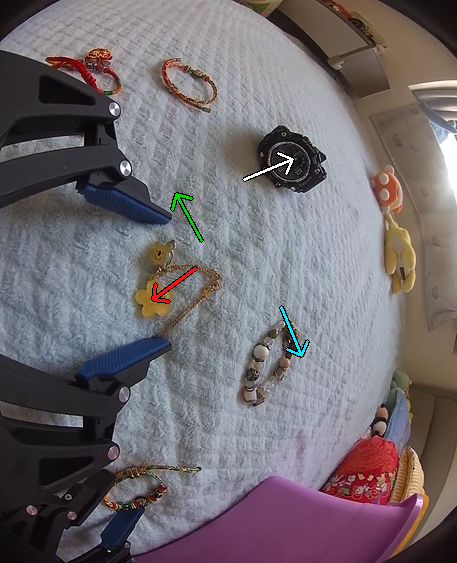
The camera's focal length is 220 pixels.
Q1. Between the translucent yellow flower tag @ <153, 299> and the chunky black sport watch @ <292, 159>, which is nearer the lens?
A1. The translucent yellow flower tag.

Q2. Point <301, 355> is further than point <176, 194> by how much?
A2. About 0.076 meters.

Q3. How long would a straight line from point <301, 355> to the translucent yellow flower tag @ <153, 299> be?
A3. About 0.157 meters.

